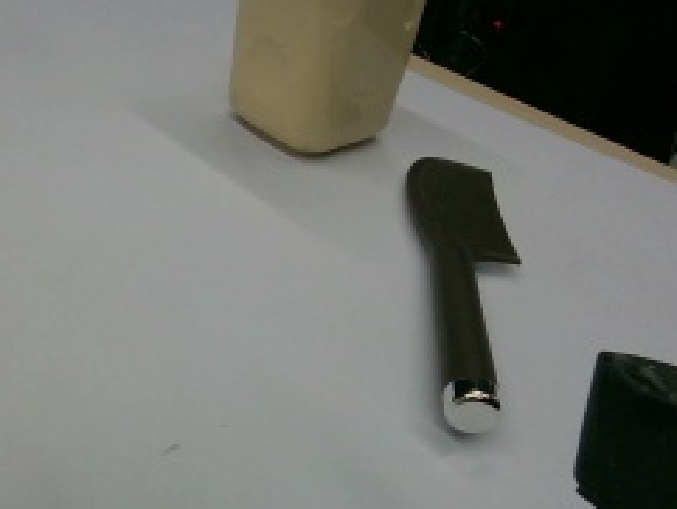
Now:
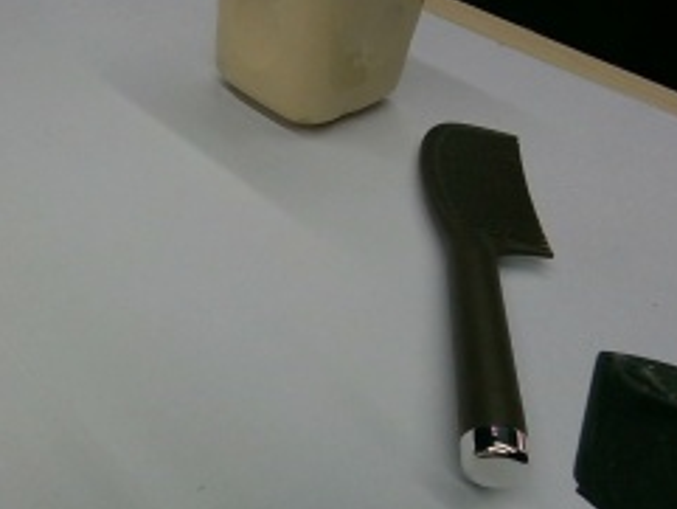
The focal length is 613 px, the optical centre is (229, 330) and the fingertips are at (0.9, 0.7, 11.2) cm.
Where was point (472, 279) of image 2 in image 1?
[452, 277]
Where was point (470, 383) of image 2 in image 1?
[450, 350]
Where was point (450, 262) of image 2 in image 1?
[433, 264]
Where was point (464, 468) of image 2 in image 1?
[446, 416]
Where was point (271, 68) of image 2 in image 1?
[278, 103]
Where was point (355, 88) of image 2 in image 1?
[350, 124]
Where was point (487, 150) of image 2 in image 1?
[464, 180]
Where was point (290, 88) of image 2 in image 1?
[294, 120]
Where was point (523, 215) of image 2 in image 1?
[496, 230]
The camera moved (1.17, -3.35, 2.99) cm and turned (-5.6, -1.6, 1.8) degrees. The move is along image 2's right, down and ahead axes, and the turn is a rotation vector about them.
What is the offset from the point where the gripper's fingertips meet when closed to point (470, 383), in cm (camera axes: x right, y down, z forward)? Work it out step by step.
In image 1: (450, 350)
Lens distortion: small
Corrected for the turn = (450, 350) rotated by (5.6, 1.6, -1.8) degrees = (470, 283)
Shift in y = 283 − 383 = -100 px
Pixels from centre = 283 − 330 = -47 px
Depth = (focal length × move down − pixels from centre × move ahead) ÷ shift = (613 × (-3.35) − (-47) × 2.99) ÷ (-100) = (-2053.55 − (-140.53)) ÷ (-100) = -1913.02 ÷ (-100) = 19.1 cm
Right of the camera = (x − centre x) × depth ÷ focal length = (470 − 229) × 19.1 ÷ 613 = 7.5 cm
Down from the camera = (y − centre y) × depth ÷ focal length = (383 − 330) × 19.1 ÷ 613 = 1.7 cm
From the fingertips = (right, down, depth) − fingertips = (7.5, 1.7, 19.1) − (0.9, 0.7, 11.2) = (6.6, 1.0, 7.9) cm
Between the fingers? no
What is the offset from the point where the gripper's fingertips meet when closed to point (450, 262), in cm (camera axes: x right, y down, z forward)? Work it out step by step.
In image 1: (433, 264)
Lens distortion: small
Corrected for the turn = (433, 264) rotated by (5.6, 1.6, -1.8) degrees = (452, 195)
Shift in y = 195 − 262 = -67 px
Pixels from centre = 195 − 330 = -135 px
Depth = (focal length × move down − pixels from centre × move ahead) ÷ shift = (613 × (-3.35) − (-135) × 2.99) ÷ (-67) = (-2053.55 − (-403.65)) ÷ (-67) = -1649.9 ÷ (-67) = 24.6 cm
Right of the camera = (x − centre x) × depth ÷ focal length = (450 − 229) × 24.6 ÷ 613 = 8.9 cm
Down from the camera = (y − centre y) × depth ÷ focal length = (262 − 330) × 24.6 ÷ 613 = -2.7 cm
From the fingertips = (right, down, depth) − fingertips = (8.9, -2.7, 24.6) − (0.9, 0.7, 11.2) = (8.0, -3.4, 13.4) cm
Between the fingers? no
